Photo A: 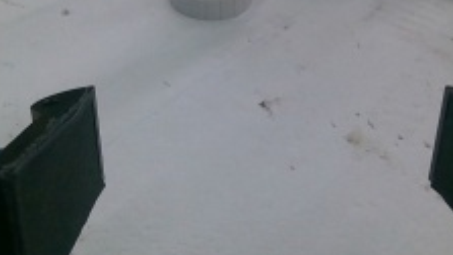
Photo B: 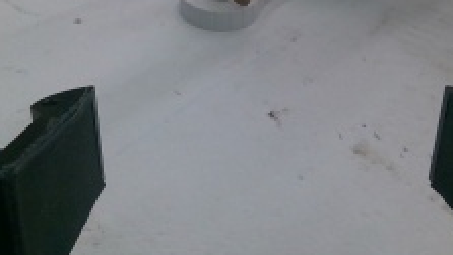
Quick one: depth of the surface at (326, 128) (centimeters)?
approximately 24.7 centimetres
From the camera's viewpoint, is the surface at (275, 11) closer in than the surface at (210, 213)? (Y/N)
N
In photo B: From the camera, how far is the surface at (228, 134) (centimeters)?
approximately 23.9 centimetres
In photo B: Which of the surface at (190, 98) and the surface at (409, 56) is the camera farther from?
the surface at (409, 56)
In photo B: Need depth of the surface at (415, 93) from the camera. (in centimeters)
approximately 27.2 centimetres
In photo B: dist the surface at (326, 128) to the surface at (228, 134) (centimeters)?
approximately 5.5 centimetres
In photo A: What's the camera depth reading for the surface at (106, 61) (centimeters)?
approximately 26.5 centimetres
